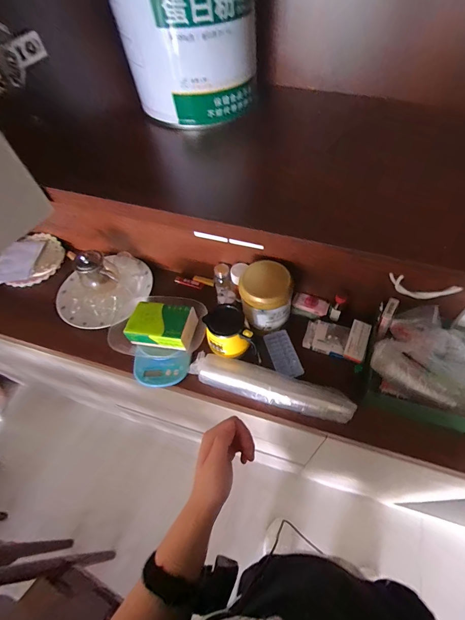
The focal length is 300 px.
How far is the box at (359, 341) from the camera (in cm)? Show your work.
Edges: (363, 322), (352, 361)
Actual size ≈ 10.1 cm
Apparent size = √((363 − 352)² + (361 − 322)²) = 41 px
Distance from the camera = focal length × actual size ÷ apparent size = 300 × 10.1 ÷ 41 = 73.9 cm
